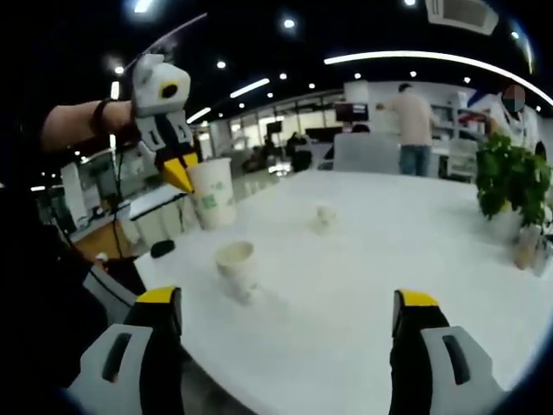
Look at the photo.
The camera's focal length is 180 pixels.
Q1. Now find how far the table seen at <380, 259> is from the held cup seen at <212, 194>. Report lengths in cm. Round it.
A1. Roughly 36 centimetres in a straight line.

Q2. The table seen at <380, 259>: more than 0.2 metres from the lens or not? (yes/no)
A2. Yes.

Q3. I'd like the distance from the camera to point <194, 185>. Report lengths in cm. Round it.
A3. Approximately 21 centimetres.

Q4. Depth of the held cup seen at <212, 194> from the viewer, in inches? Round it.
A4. 8 inches from the camera.

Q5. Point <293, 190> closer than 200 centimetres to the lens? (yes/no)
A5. Yes.

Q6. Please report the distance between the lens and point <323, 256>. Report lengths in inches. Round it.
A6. I'd estimate 16 inches.

